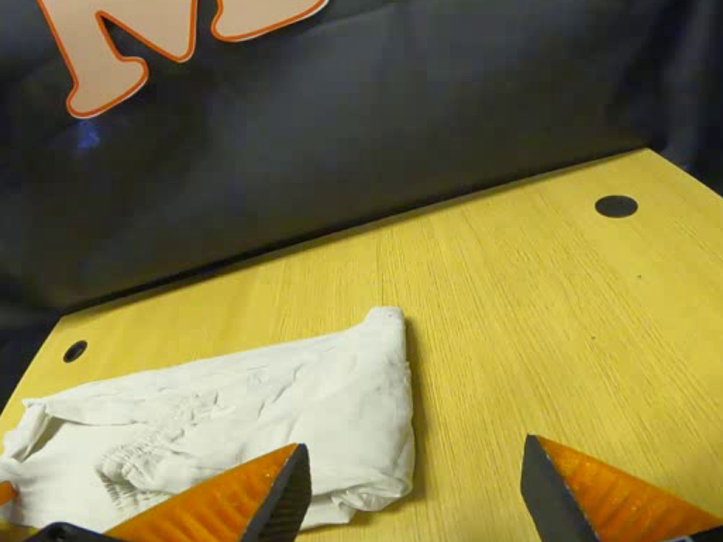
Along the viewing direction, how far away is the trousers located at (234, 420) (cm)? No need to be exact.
38 cm
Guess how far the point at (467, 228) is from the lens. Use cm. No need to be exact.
56 cm
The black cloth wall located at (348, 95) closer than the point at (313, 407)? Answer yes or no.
No
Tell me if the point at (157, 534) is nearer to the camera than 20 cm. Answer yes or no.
Yes
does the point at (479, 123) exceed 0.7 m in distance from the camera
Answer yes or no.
No
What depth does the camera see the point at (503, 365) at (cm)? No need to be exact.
37 cm
